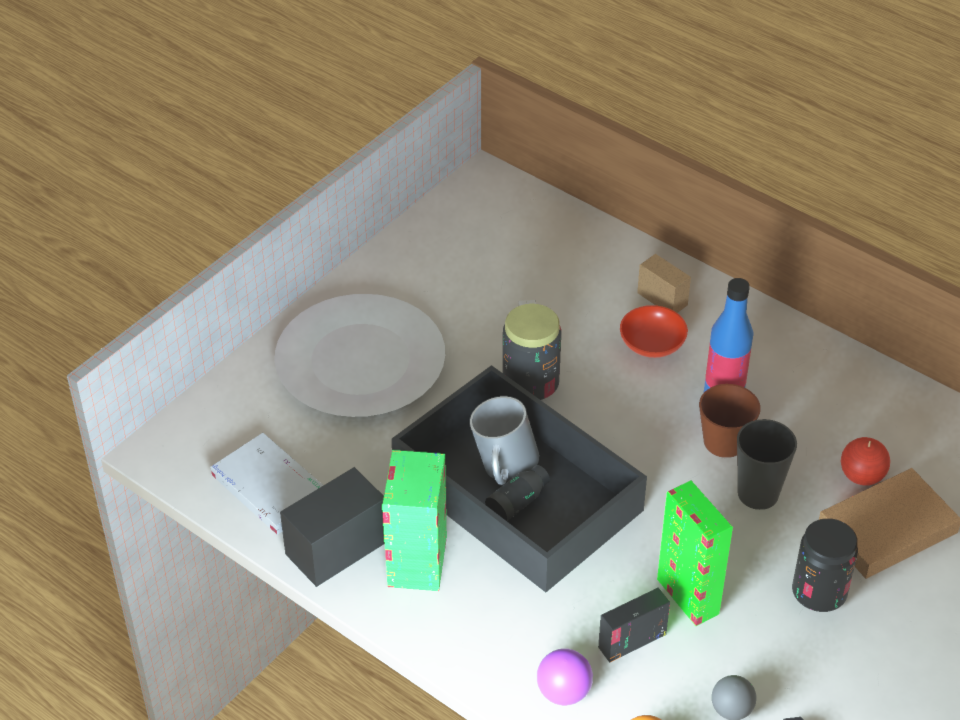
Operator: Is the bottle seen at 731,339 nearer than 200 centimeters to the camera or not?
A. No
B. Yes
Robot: A
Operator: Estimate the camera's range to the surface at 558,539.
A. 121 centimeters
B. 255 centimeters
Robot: B
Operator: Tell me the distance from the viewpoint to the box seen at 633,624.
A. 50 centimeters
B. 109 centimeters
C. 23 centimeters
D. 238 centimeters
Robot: D
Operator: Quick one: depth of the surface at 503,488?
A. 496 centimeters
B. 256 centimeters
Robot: B
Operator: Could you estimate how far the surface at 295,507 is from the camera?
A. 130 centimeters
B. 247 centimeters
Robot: B
